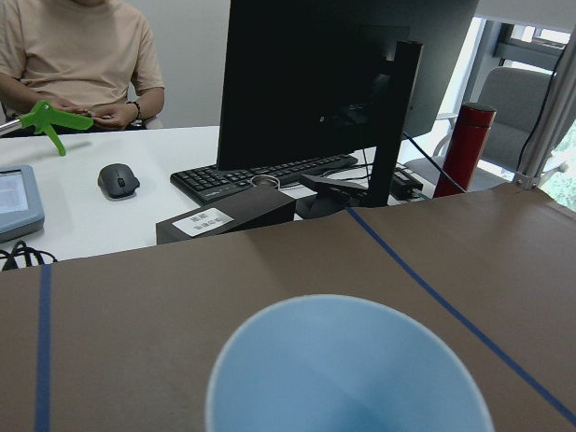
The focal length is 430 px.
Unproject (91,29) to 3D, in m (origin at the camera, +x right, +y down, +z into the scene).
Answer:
(-0.576, -0.546, 1.256)

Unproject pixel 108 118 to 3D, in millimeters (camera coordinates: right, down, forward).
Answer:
(-506, -275, 1217)

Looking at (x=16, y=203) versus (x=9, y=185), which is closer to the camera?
(x=16, y=203)

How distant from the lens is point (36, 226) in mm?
690

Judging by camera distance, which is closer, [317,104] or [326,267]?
[326,267]

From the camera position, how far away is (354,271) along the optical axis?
52.0 cm

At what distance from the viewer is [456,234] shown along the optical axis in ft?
2.026

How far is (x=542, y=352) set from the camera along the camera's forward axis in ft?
1.434

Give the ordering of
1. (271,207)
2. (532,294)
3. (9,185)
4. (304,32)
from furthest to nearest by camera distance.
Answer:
(9,185) > (271,207) > (304,32) > (532,294)

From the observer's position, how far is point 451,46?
77.8cm

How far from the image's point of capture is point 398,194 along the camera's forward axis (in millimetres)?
933

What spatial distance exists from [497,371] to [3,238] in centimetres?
69.2

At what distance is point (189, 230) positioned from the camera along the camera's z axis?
0.630 metres

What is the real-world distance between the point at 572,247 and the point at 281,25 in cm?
51.8

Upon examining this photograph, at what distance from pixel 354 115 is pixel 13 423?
0.607 meters

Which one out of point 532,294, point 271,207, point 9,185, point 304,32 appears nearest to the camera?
point 532,294

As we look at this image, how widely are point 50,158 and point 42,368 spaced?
67.3 centimetres

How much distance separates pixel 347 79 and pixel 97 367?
0.528 m

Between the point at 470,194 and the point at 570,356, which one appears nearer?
the point at 570,356

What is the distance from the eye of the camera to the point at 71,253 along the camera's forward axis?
25.61 inches

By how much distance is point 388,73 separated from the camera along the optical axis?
28.30 inches

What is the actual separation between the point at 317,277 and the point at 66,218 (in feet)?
1.551

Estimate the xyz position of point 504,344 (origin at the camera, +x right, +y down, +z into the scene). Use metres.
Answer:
(0.222, 0.132, 0.441)
